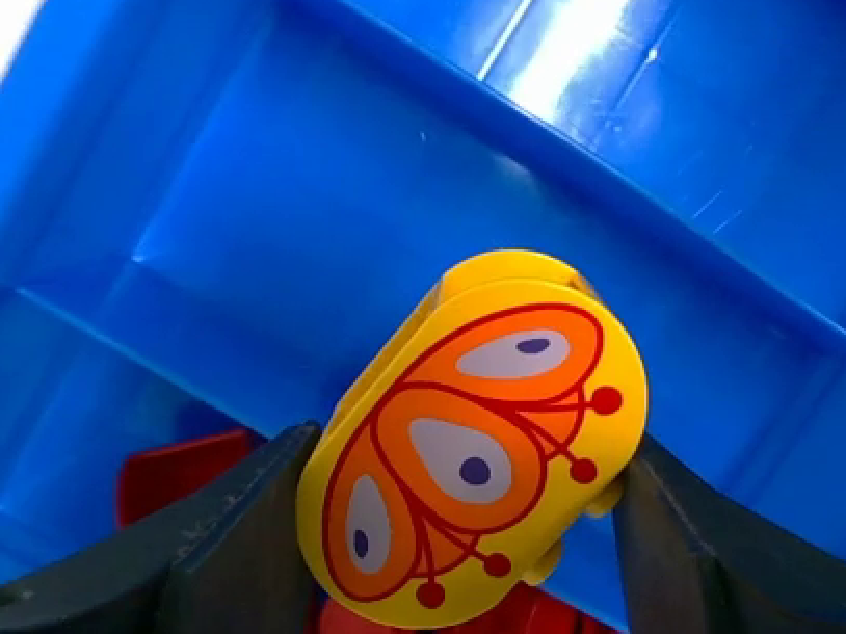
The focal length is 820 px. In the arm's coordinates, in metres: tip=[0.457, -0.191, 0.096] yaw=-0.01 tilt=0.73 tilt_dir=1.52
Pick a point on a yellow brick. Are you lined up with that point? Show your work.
Yellow brick: at (477, 437)
Going straight down, the gripper lands at: (465, 445)
Offset right in the picture ≈ 0.002 m
Offset up in the picture ≈ 0.009 m
Picture right, in the arm's axes = (cos(yaw), sin(yaw)) = (cos(-0.01), sin(-0.01)) = (1.000, -0.010)
Picture up, in the arm's axes = (-sin(yaw), cos(yaw)) = (0.010, 1.000)
Move = offset right * picture right + offset up * picture up = 0.002 * (1.000, -0.010) + 0.009 * (0.010, 1.000) = (0.002, 0.009) m
Goal = tip + move = (0.457, -0.191) + (0.002, 0.009) = (0.459, -0.182) m
Length of the move = sqrt(0.002^2 + 0.009^2) = 0.009 m
Lined up (within 0.02 m)? 0.009 < 0.02, so yes
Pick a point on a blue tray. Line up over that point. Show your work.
Blue tray: at (724, 115)
Going straight down, the gripper lands at: (465, 445)
Offset right in the picture ≈ 0.070 m
Offset up in the picture ≈ 0.070 m
Picture right, in the arm's axes = (cos(yaw), sin(yaw)) = (cos(-0.01), sin(-0.01)) = (1.000, -0.010)
Picture up, in the arm's axes = (-sin(yaw), cos(yaw)) = (0.010, 1.000)
Move = offset right * picture right + offset up * picture up = 0.070 * (1.000, -0.010) + 0.070 * (0.010, 1.000) = (0.071, 0.069) m
Goal = tip + move = (0.457, -0.191) + (0.071, 0.069) = (0.528, -0.122) m
Length of the move = sqrt(0.071^2 + 0.069^2) = 0.099 m
Lined up to begin with (within 0.02 m)? 0.099 >= 0.02, so no
